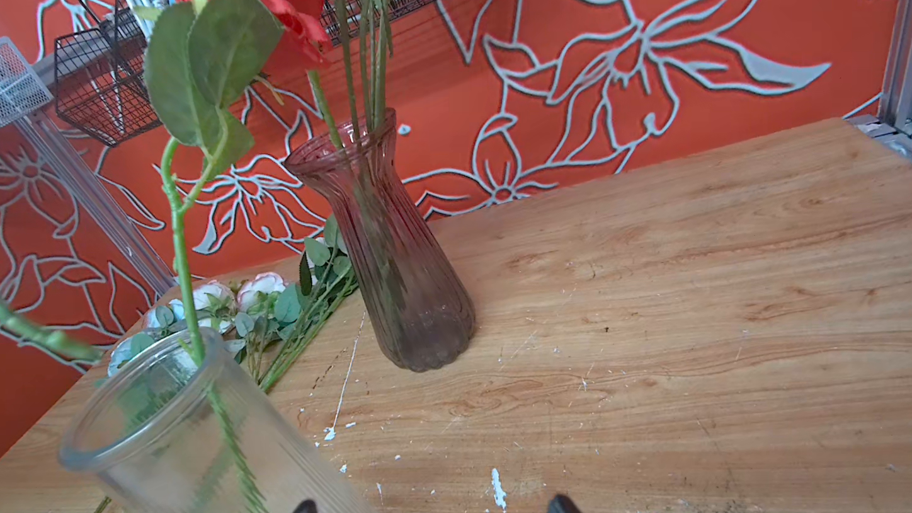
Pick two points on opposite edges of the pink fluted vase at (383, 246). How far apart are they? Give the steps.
Physical size ≈ 20.8 cm
Edge pixels: (343, 147), (434, 368)
Size in the image = √((434 − 343)² + (368 − 147)²) = 239 px
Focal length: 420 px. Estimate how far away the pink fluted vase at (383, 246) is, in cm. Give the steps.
Depth = focal length × physical size / size in the image = 420 × 20.8 / 239 = 36.6 cm
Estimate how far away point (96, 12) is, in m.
0.616
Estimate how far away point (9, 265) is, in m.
0.689
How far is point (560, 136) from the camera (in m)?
0.588
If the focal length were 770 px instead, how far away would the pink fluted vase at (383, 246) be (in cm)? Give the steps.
Depth = focal length × physical size / size in the image = 770 × 20.8 / 239 = 67.0 cm
